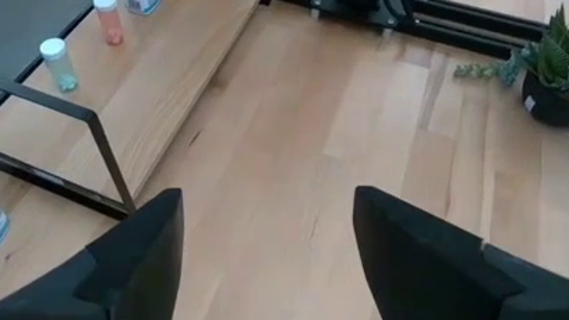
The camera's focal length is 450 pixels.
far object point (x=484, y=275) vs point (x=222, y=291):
point (x=222, y=291)
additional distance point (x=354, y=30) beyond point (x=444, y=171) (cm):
12.5
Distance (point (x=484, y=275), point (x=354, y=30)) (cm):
63.1
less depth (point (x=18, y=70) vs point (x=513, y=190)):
point (x=513, y=190)
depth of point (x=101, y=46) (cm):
53.9
